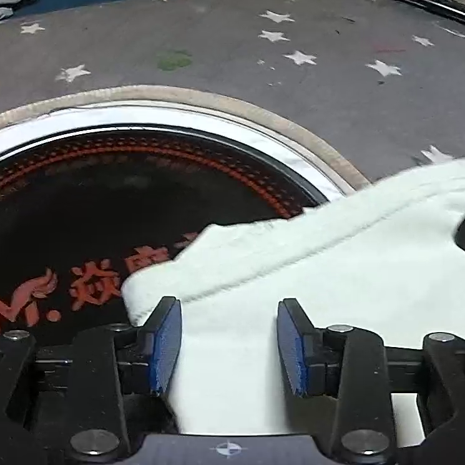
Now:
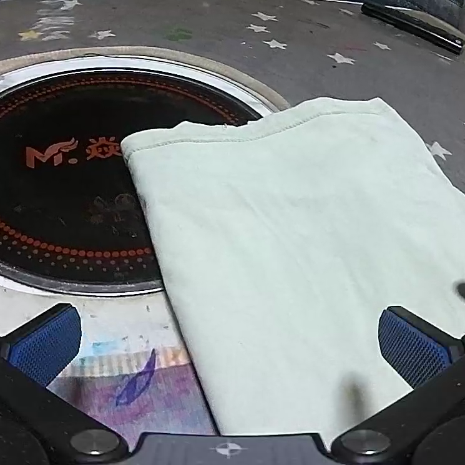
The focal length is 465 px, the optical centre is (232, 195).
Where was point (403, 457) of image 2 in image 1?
on the gripper
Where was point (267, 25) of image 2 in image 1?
[283, 30]
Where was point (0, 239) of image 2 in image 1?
out of view
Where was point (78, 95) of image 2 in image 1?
[49, 183]
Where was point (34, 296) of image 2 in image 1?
out of view
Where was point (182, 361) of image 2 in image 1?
out of view
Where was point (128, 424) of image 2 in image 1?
out of view
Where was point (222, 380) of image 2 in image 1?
out of view
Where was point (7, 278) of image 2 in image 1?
out of view
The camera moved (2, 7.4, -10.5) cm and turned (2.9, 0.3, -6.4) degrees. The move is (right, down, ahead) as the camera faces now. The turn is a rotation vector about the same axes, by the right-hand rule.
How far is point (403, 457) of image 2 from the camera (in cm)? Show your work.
Same point in image 1: it moves with the camera, so can't triangulate
Depth ≈ 5.8 cm
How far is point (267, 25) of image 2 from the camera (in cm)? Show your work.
Same point in image 1: (283, 30)
Lens distortion: too large to triangulate
Depth ≈ 52.3 cm
